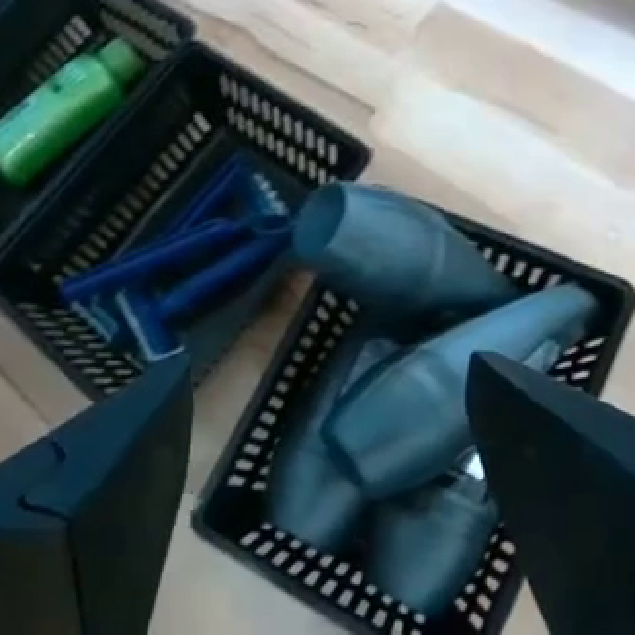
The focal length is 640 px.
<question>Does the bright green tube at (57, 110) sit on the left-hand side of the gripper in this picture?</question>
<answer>yes</answer>
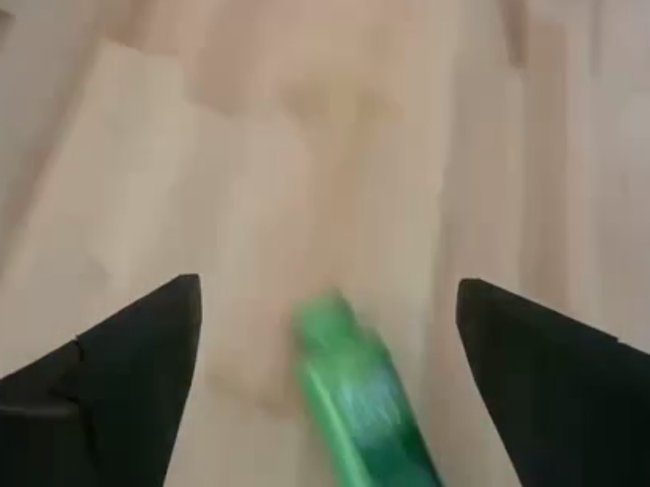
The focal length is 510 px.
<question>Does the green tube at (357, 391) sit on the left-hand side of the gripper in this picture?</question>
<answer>no</answer>
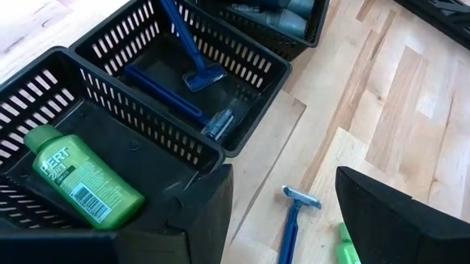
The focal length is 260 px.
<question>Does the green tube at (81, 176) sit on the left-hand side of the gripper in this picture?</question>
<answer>yes</answer>
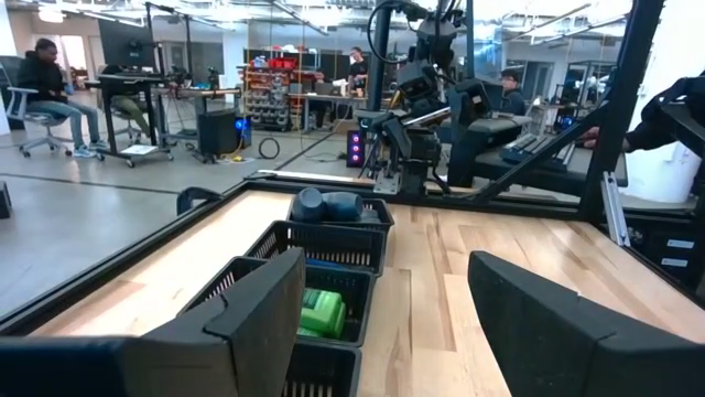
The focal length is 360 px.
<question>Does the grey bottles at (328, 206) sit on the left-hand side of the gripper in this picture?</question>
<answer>yes</answer>
